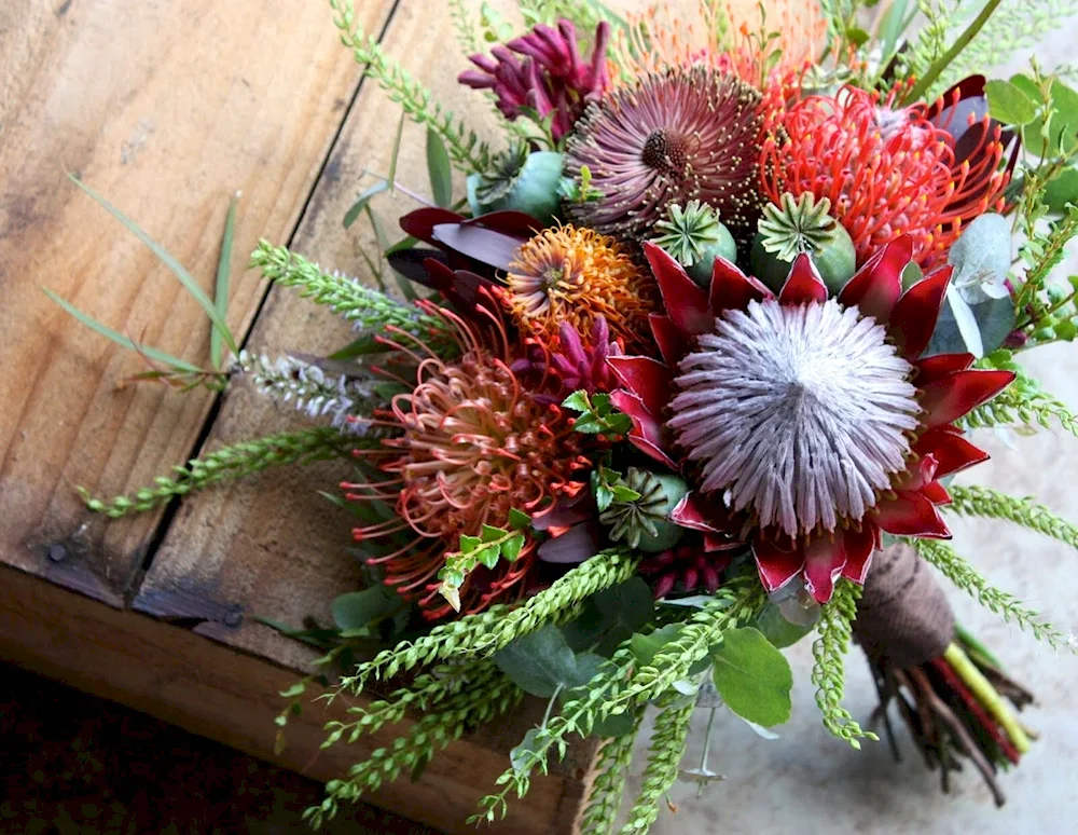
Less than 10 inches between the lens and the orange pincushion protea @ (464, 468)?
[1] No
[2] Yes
1
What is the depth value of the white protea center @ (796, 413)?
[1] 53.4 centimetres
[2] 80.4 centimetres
1
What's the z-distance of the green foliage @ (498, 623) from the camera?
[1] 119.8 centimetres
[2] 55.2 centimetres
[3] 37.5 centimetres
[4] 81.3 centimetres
2
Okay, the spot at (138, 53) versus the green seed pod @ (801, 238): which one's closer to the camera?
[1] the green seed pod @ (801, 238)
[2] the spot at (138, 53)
1
